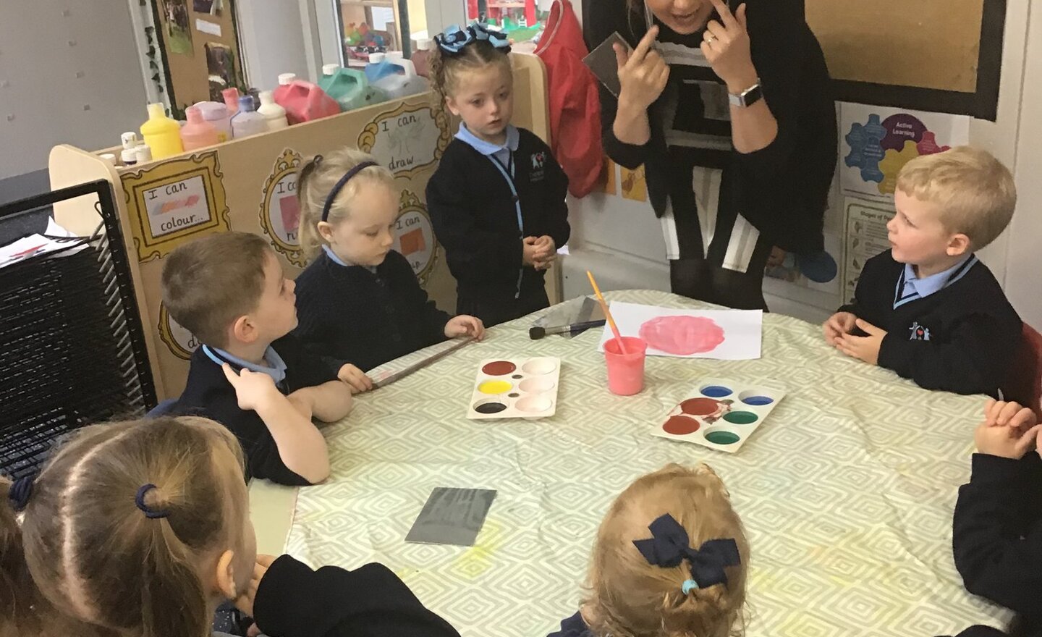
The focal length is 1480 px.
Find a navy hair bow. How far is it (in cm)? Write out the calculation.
Position in the image: (681, 549)
Edge pixels: (634, 540), (736, 565)
Apparent size = sqrt((736 - 634)**2 + (565 - 540)**2) = 105 px
Real size ~ 10.4 cm
Depth = focal length * real size / apparent size = 1480 * 10.4 / 105 = 146.6 cm
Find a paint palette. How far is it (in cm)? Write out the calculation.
Position in the image: (720, 414)
Edge pixels: (653, 431), (784, 397)
Apparent size = sqrt((784 - 653)**2 + (431 - 397)**2) = 135 px
Real size ~ 18.5 cm
Depth = focal length * real size / apparent size = 1480 * 18.5 / 135 = 202.8 cm
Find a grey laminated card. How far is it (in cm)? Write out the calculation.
Position in the image: (451, 516)
Edge pixels: (405, 539), (495, 495)
Apparent size = sqrt((495 - 405)**2 + (539 - 495)**2) = 100 px
Real size ~ 12.5 cm
Depth = focal length * real size / apparent size = 1480 * 12.5 / 100 = 185.0 cm
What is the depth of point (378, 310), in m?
2.450
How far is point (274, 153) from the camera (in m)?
2.724
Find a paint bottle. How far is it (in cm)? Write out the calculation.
Position in the image: (349, 87)
Edge pixels: (322, 75), (386, 100)
Apparent size = sqrt((386 - 322)**2 + (100 - 75)**2) = 69 px
Real size ~ 13.5 cm
Depth = focal length * real size / apparent size = 1480 * 13.5 / 69 = 289.6 cm
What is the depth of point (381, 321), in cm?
245.5
